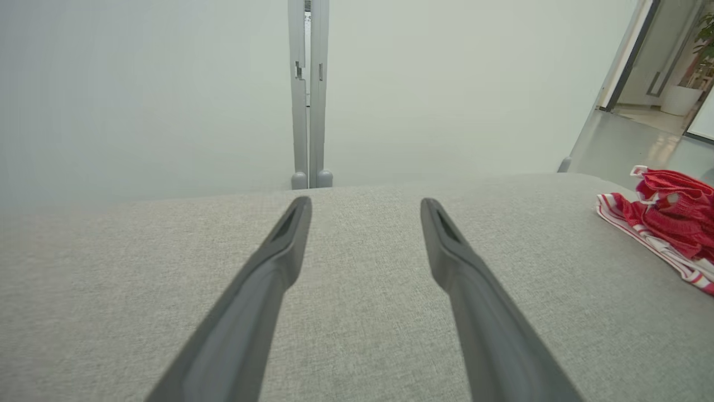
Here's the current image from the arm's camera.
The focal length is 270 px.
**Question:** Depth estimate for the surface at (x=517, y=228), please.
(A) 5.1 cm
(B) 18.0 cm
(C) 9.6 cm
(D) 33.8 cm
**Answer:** (D) 33.8 cm

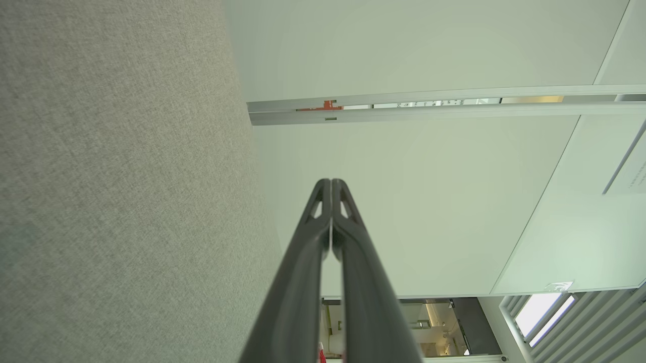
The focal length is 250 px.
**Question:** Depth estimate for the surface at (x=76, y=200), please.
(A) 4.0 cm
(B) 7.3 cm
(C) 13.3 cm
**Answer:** (C) 13.3 cm

